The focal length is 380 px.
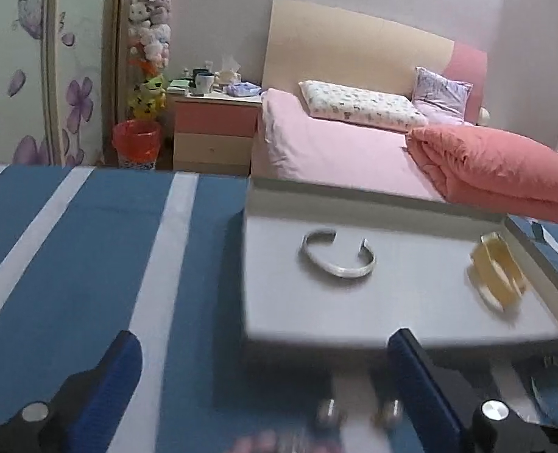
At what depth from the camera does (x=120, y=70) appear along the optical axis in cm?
189.6

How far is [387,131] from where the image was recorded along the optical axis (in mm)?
1789

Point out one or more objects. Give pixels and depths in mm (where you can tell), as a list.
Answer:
- silver cuff bracelet (339,256)
- cream watch (497,274): 308 mm
- white tray (426,330)

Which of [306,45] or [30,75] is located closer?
[30,75]

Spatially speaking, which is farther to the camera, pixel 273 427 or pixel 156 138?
pixel 156 138

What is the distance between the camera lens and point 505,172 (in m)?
1.153

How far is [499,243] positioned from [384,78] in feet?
6.660

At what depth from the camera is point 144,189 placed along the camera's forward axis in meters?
0.387

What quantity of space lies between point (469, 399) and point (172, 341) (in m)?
0.194

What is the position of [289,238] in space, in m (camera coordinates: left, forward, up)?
(-0.009, 0.345, -0.011)

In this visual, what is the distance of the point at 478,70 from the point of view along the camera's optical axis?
2101 mm

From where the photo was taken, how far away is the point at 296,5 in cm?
186.3

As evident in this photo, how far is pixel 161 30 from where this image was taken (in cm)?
173.8

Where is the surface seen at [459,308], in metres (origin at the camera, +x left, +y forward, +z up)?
(-0.159, 0.297, -0.071)

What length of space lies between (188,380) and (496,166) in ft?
4.252

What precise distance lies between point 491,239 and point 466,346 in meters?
0.165

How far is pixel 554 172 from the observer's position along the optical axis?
1.178 m

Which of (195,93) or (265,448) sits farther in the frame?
(195,93)
